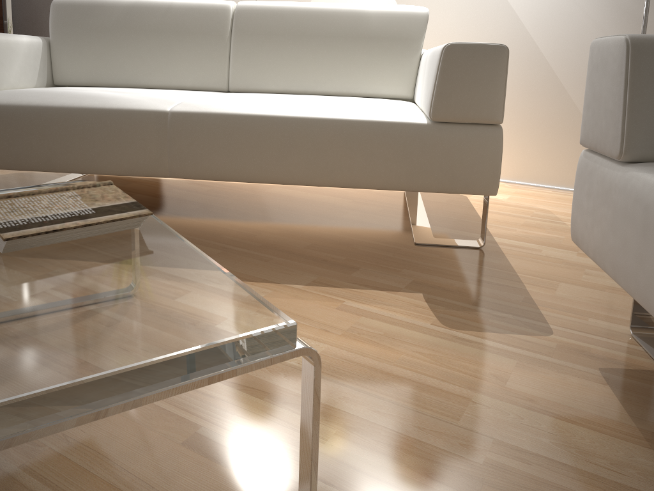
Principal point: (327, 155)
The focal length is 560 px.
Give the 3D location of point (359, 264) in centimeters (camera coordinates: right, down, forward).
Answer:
(9, 28, 146)

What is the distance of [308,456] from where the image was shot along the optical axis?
0.63m

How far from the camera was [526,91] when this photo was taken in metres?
2.48

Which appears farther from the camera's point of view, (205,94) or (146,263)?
(205,94)

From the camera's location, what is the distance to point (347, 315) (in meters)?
1.16

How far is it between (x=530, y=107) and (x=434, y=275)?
1.36 metres

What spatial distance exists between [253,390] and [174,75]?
4.79 feet

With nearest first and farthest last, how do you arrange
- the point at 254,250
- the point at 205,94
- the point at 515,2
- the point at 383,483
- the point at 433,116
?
the point at 383,483 < the point at 433,116 < the point at 254,250 < the point at 205,94 < the point at 515,2

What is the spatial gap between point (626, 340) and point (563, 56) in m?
1.57

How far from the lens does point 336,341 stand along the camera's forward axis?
1.05 metres

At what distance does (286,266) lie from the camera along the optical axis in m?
1.42

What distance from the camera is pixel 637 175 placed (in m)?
0.83

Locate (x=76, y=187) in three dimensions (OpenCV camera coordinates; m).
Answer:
(-0.40, 0.05, 0.90)

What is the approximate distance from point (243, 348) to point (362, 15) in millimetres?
1683

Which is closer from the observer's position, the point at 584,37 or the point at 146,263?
the point at 146,263

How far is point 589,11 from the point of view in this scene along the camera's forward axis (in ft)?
7.61

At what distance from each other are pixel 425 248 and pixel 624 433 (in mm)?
818

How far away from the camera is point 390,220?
6.18 feet

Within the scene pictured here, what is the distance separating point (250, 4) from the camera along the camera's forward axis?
6.93ft

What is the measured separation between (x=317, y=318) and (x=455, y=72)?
691 mm

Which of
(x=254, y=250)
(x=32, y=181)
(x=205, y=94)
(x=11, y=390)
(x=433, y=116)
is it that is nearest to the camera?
(x=11, y=390)

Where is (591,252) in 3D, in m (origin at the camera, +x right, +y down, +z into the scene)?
(0.46, 0.17, 0.98)

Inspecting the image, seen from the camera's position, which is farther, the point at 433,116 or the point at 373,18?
the point at 373,18
